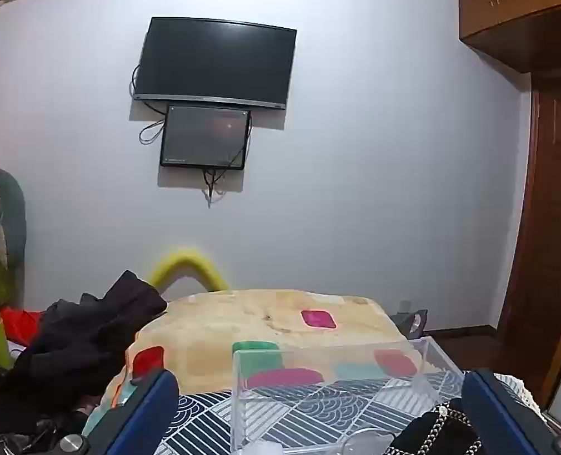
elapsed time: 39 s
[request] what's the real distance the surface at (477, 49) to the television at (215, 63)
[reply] Just about 168 cm.
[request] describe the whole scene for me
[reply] It's an indoor room seen from a gripper camera, with its dark fingers at the lower corners. A clear container sits on blue and white patterned fabric, with a cream blanket with colored patches behind it and dark clothes heaped on the left. Two screens hang on the plain wall, and there's brown wood on the right.
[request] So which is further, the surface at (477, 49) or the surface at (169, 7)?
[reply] The surface at (477, 49) lies farther out.
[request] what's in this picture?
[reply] A room with two dark screens mounted on a pale wall, and a clear open container on patterned fabric in front, with dark clothing piled to the left.
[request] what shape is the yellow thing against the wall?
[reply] a curved arch
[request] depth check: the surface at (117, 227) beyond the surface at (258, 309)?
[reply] yep
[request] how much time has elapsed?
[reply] 39 s have elapsed.
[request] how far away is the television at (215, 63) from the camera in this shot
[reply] Around 146 cm.
